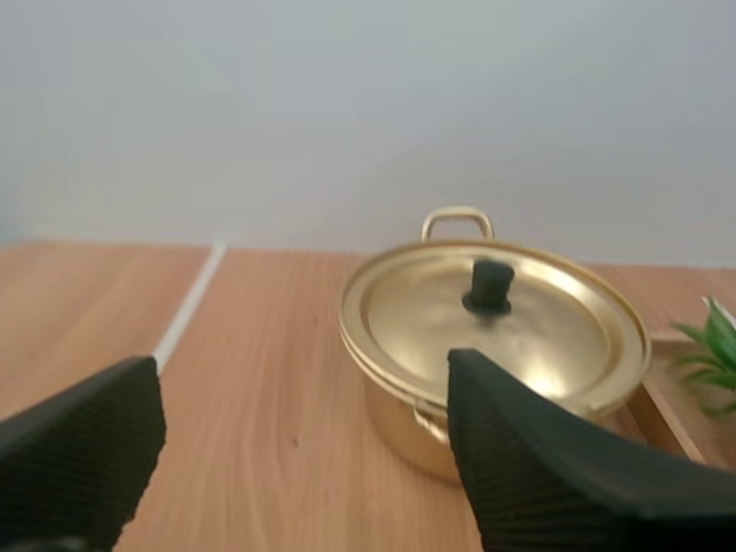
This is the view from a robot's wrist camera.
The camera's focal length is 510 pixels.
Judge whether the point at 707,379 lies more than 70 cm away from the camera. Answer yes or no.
No
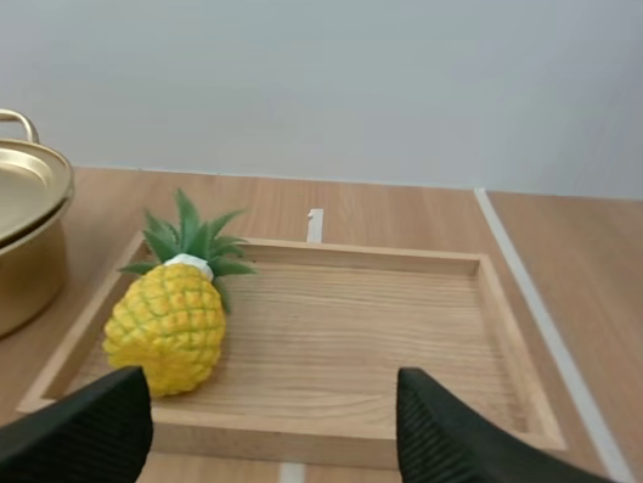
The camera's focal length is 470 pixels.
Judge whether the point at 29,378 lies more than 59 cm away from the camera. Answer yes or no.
No
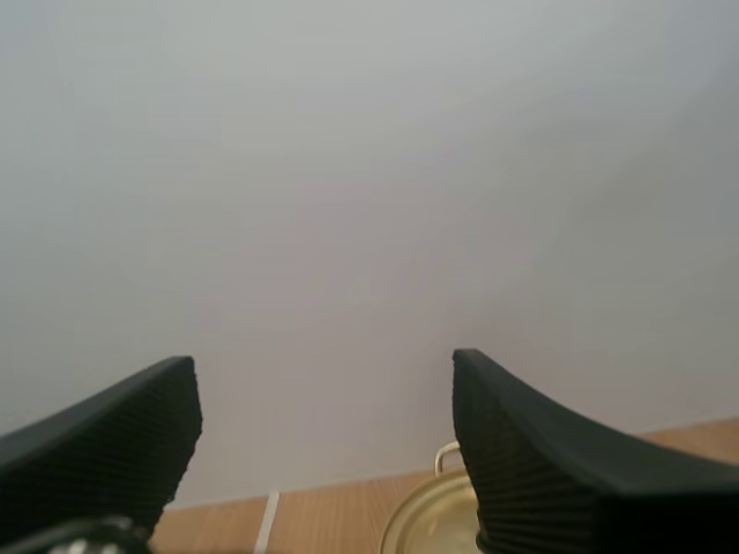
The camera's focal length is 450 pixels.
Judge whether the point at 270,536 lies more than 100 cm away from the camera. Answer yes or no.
No
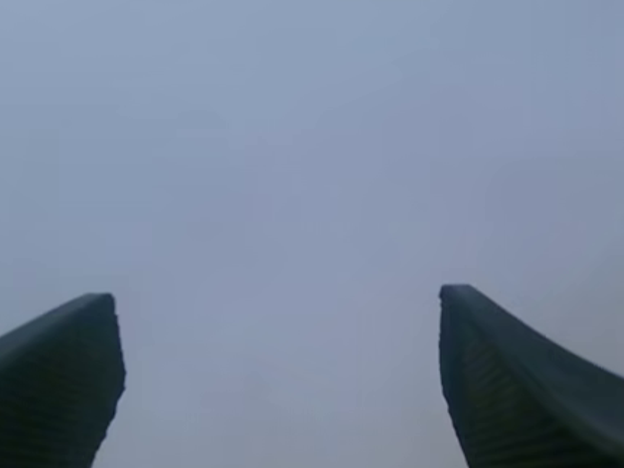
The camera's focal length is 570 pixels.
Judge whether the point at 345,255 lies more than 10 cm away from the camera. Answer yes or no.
Yes
